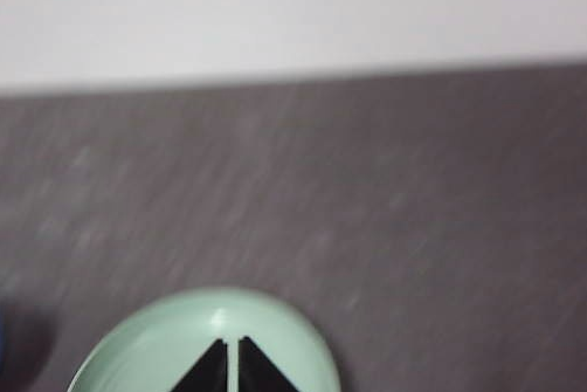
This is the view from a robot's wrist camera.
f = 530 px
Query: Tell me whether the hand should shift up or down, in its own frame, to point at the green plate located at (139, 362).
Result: down
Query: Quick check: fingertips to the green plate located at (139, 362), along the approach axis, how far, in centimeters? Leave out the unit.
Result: 25.5
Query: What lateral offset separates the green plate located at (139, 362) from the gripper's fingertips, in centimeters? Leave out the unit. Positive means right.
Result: -7.4
